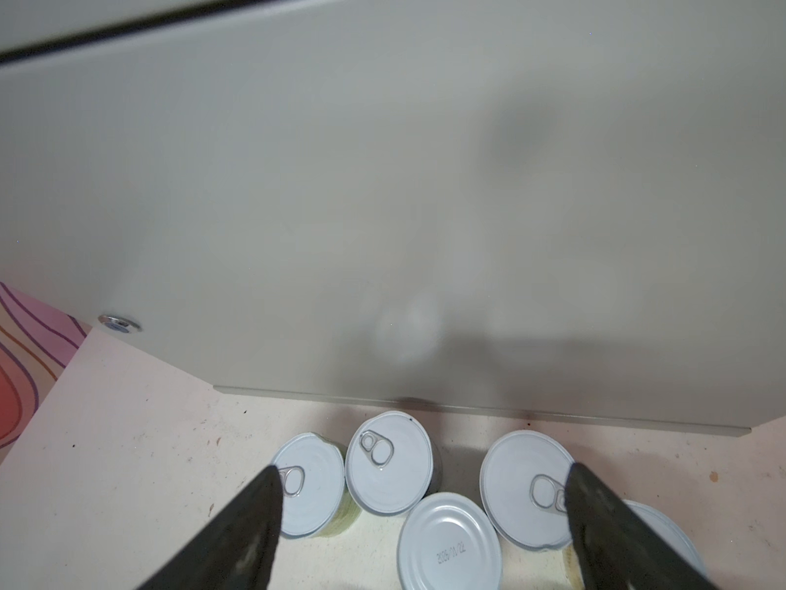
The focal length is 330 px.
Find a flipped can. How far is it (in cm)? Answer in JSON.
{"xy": [447, 542], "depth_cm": 23.9}
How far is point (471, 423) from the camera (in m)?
0.335
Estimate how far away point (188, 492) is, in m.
0.355
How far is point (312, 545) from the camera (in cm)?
30.9
